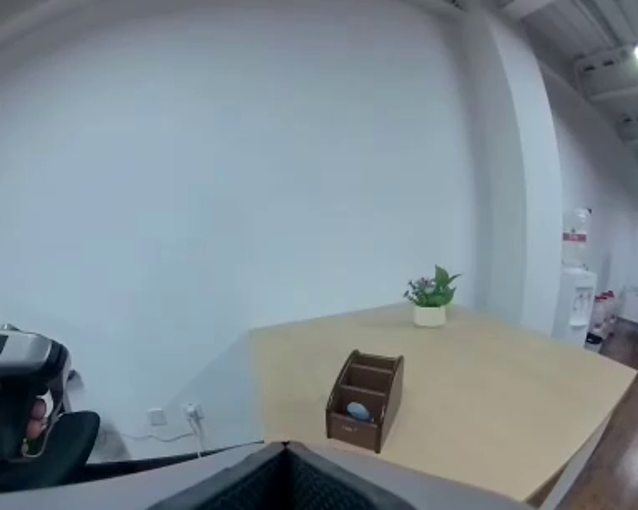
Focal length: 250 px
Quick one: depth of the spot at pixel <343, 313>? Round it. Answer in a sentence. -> The spot at pixel <343, 313> has a depth from the camera of 46 inches.
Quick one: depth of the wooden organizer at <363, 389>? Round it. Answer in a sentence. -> The wooden organizer at <363, 389> has a depth from the camera of 16 inches.
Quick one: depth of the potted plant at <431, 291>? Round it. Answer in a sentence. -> The potted plant at <431, 291> has a depth from the camera of 35 inches.
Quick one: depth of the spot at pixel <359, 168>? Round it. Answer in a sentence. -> The spot at pixel <359, 168> has a depth from the camera of 46 inches.
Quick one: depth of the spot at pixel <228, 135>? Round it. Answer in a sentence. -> The spot at pixel <228, 135> has a depth from the camera of 39 inches.
